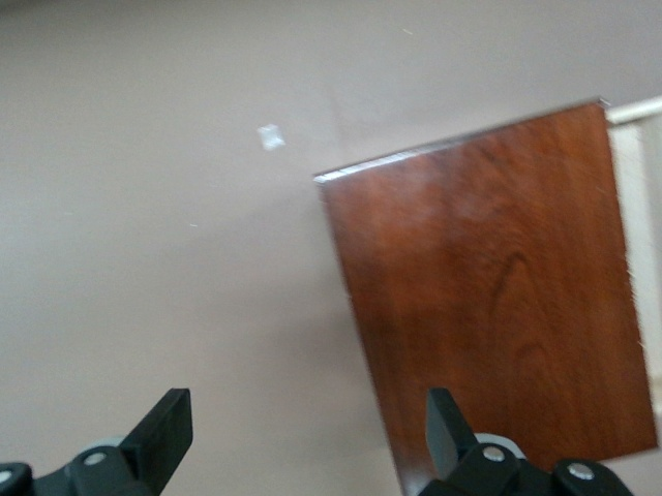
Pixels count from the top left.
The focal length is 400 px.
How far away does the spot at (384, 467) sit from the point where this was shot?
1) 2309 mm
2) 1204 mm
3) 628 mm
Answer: 3
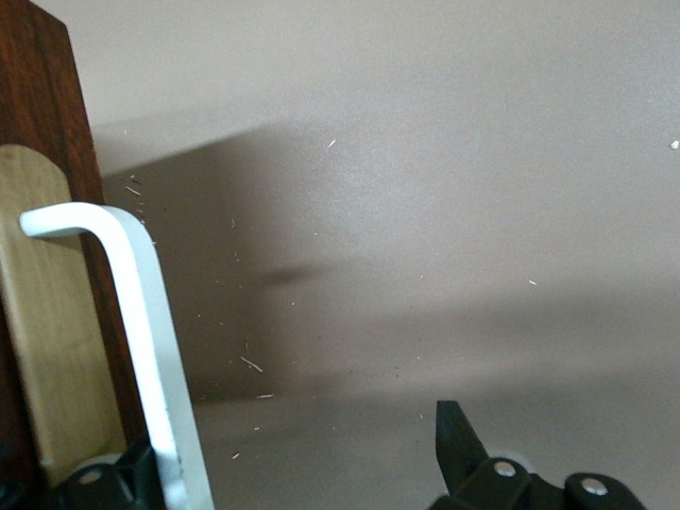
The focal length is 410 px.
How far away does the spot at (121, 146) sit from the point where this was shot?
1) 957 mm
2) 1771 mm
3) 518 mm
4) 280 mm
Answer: 4
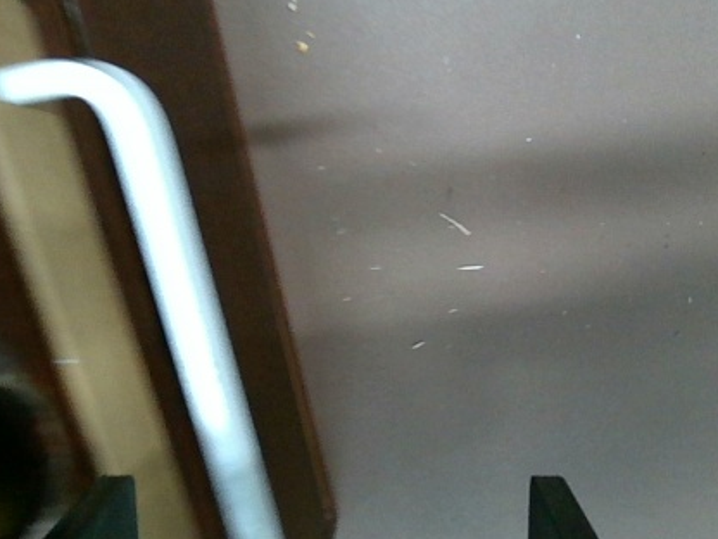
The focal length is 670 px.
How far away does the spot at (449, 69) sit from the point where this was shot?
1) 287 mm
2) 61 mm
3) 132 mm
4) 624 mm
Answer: 1
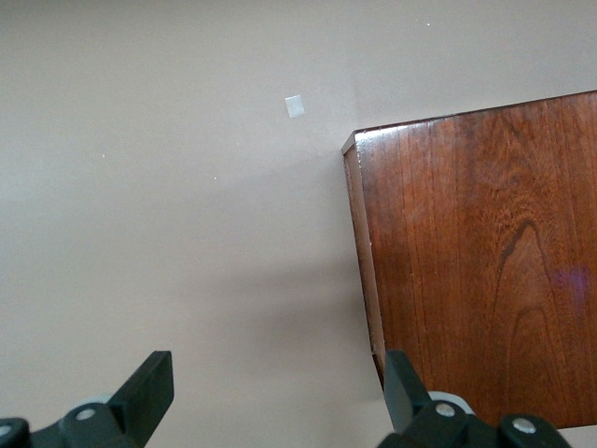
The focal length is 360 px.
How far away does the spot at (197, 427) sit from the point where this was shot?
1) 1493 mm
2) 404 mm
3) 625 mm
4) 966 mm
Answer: 3
